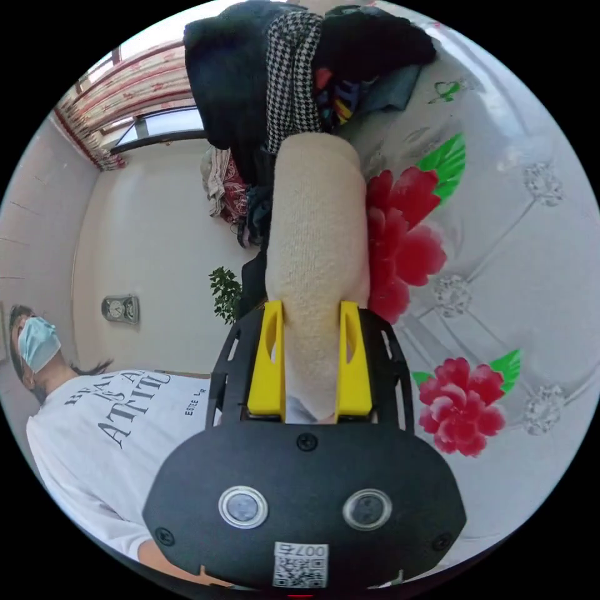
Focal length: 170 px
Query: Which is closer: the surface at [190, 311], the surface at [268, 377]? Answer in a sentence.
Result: For the surface at [190, 311] versus the surface at [268, 377], closer to the camera is the surface at [268, 377].
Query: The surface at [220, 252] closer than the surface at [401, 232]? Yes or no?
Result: No
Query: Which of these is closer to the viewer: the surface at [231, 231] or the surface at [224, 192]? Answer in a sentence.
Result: Of the surface at [231, 231] and the surface at [224, 192], the lower depth value goes to the surface at [224, 192].
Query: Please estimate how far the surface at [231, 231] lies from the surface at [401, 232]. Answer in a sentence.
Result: Between the surface at [231, 231] and the surface at [401, 232], the distance is 217 cm.
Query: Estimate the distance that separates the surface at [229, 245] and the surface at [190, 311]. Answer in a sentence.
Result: The actual distance between the surface at [229, 245] and the surface at [190, 311] is close to 91 cm.
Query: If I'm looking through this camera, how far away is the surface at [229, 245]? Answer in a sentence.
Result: Looking through the camera, the surface at [229, 245] is about 194 cm away.
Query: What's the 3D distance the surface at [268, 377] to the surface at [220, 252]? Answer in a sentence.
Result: Going straight from the surface at [268, 377] to the surface at [220, 252] covers 218 cm.
